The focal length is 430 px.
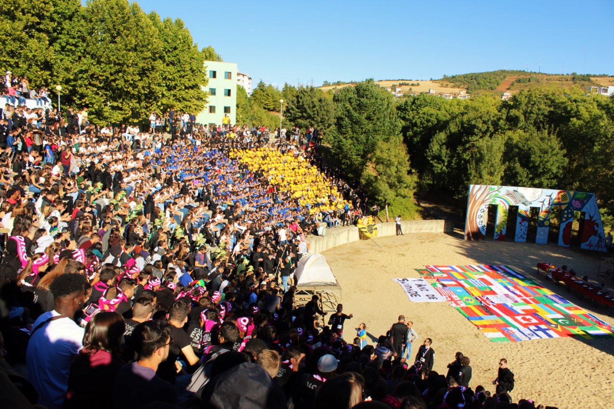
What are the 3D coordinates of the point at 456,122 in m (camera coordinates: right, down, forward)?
(13.00, -7.12, 37.09)

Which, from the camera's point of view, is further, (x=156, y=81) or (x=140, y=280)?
(x=156, y=81)

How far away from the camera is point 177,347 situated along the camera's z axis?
15.8 ft

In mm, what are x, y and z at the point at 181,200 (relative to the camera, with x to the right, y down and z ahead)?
(-4856, -158, 16516)

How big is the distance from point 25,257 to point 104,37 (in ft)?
92.7

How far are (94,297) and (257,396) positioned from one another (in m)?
4.50

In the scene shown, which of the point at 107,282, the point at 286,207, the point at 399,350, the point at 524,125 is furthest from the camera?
the point at 524,125

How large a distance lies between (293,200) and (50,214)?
53.8ft

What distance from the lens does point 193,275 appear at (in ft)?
35.0

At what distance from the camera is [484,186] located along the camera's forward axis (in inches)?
1110

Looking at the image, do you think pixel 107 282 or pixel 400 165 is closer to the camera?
pixel 107 282

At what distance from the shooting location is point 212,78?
4834cm

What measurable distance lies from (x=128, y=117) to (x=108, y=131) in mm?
10379

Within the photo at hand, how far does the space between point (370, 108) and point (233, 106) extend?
64.0 ft

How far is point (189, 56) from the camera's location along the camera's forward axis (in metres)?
38.2

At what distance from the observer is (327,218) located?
2595 cm

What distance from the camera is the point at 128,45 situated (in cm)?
3016

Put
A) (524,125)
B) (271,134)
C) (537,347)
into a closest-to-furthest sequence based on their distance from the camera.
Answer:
1. (537,347)
2. (524,125)
3. (271,134)

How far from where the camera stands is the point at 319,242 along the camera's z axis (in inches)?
926

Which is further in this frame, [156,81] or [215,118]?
[215,118]

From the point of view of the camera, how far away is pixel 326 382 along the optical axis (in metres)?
2.59

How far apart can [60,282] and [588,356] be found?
51.6ft

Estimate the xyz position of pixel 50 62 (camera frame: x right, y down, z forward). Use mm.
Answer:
(-16659, -9222, 27797)
